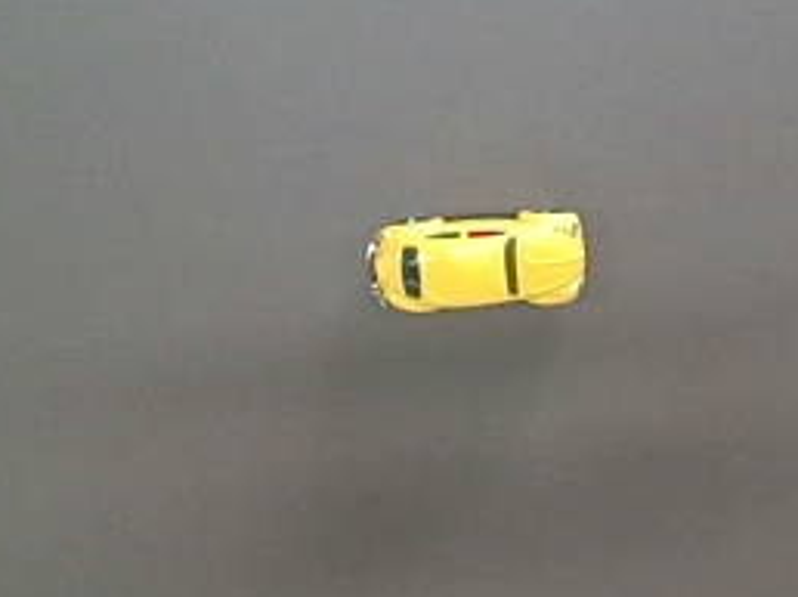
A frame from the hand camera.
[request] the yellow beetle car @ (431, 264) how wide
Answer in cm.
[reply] 4.5 cm
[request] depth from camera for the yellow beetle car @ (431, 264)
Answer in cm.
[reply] 59.0 cm
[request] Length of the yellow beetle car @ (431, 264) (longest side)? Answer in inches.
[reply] 4.3 in
